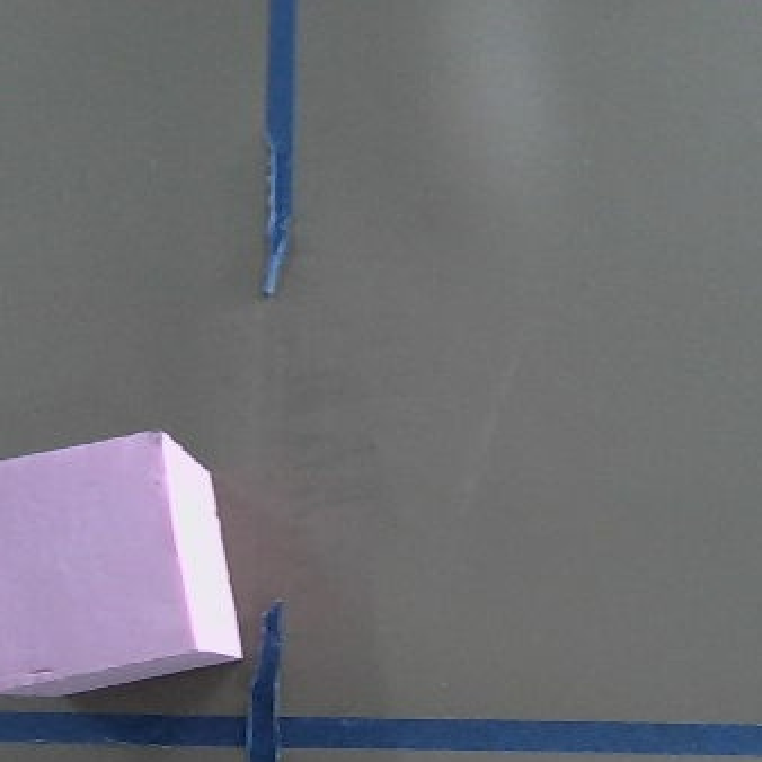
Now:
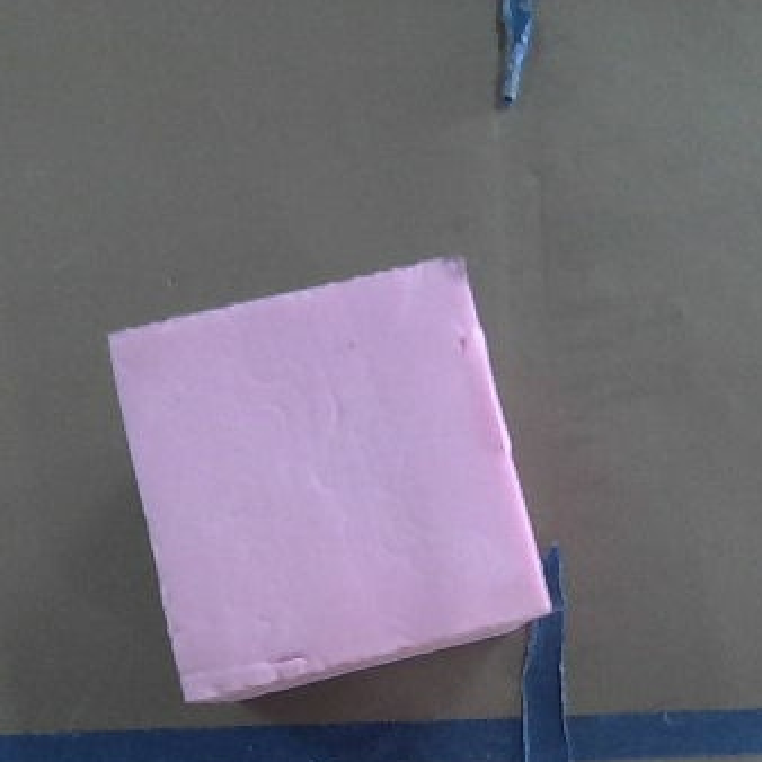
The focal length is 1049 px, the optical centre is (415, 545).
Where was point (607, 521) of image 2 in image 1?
[315, 586]
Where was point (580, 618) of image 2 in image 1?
[292, 651]
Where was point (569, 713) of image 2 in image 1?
[278, 715]
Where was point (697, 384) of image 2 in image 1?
[385, 494]
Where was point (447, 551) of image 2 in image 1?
[138, 611]
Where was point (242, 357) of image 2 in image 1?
[27, 490]
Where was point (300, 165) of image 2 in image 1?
[128, 338]
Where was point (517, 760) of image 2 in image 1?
[242, 745]
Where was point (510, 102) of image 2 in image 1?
[268, 295]
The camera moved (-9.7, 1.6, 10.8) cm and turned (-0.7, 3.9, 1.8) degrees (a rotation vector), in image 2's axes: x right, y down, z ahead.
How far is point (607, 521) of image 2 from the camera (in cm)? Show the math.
Same point in image 1: (315, 586)
Lens distortion: small
Corrected for the turn = (315, 586) rotated by (0.7, -3.9, -1.8) degrees = (244, 578)
Parallax in x = 244 - 607 = -363 px
Pixels from centre = 244 - 415 = -171 px
Depth = (focal length * move right - pixels from centre * move ahead) / parallax = (1049 * (-9.7) - (-171) * 10.8) / (-363) = (-10175.3 - (-1846.8)) / (-363) = -8328.5 / (-363) = 22.9 cm
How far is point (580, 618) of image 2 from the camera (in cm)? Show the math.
Same point in image 1: (292, 651)
Lens distortion: small
Corrected for the turn = (292, 651) rotated by (0.7, -3.9, -1.8) degrees = (222, 644)
Parallax in x = 222 - 580 = -358 px
Pixels from centre = 222 - 415 = -193 px
Depth = (focal length * move right - pixels from centre * move ahead) / parallax = (1049 * (-9.7) - (-193) * 10.8) / (-358) = (-10175.3 - (-2084.4)) / (-358) = -8090.9 / (-358) = 22.6 cm
